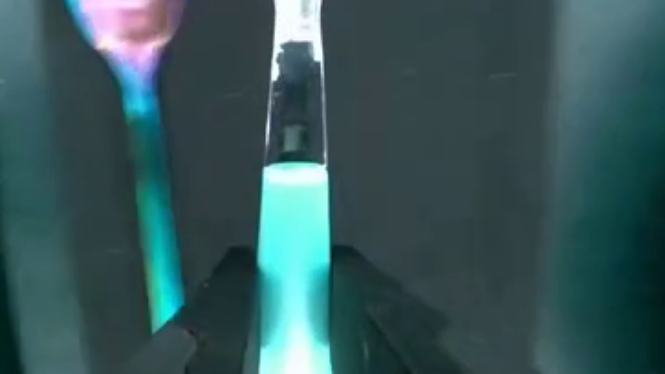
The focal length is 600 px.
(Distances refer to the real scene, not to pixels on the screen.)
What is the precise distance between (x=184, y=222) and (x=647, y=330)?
0.484 feet

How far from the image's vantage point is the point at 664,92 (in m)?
0.18

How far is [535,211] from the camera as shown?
0.588ft

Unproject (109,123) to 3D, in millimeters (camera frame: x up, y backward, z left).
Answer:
(15, -138, 54)

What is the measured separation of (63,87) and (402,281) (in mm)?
105

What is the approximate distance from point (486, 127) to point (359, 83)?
3.8 cm

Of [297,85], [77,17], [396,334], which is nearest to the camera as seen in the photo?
[396,334]

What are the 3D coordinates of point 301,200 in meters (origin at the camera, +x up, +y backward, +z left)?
(-0.002, -0.096, 0.005)

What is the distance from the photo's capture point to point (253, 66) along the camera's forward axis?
0.14m

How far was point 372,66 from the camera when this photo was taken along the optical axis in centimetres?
15.4

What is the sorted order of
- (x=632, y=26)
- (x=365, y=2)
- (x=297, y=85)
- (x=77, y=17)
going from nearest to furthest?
1. (x=297, y=85)
2. (x=77, y=17)
3. (x=365, y=2)
4. (x=632, y=26)

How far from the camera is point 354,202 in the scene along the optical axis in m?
0.16

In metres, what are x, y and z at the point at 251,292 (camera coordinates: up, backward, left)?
(-0.015, -0.085, 0.012)

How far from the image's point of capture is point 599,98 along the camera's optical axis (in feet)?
0.57

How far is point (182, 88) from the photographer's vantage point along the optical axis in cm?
14.0

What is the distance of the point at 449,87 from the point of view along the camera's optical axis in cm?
16.2

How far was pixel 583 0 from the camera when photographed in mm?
166

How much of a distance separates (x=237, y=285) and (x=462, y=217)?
100 mm

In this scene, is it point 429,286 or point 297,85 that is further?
point 429,286

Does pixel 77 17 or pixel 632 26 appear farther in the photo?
pixel 632 26

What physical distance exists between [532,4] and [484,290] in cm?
8.0

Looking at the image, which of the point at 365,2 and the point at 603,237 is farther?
the point at 603,237

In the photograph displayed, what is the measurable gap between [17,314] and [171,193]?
5.1 cm
